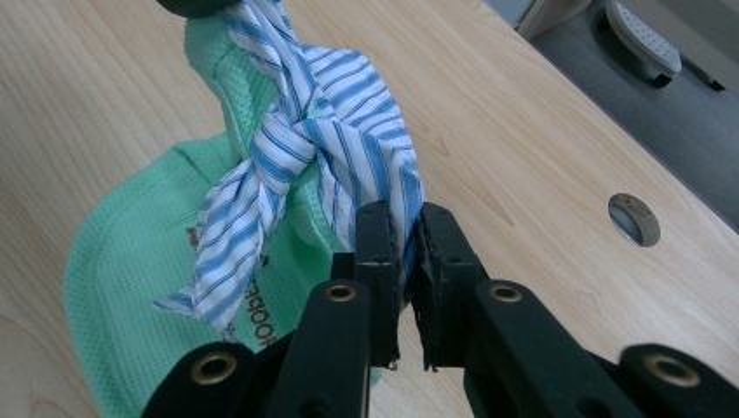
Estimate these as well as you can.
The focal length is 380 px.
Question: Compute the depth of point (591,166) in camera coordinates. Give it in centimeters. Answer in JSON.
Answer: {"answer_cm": 33.0}

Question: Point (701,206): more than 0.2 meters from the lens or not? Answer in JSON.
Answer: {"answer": true}

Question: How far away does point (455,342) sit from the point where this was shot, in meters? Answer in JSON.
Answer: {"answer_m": 0.077}

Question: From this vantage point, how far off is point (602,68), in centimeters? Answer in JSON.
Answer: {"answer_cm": 140.0}

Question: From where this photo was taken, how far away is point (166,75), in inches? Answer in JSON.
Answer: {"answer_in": 10.5}

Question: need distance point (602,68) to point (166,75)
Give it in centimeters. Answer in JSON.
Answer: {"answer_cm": 157.9}

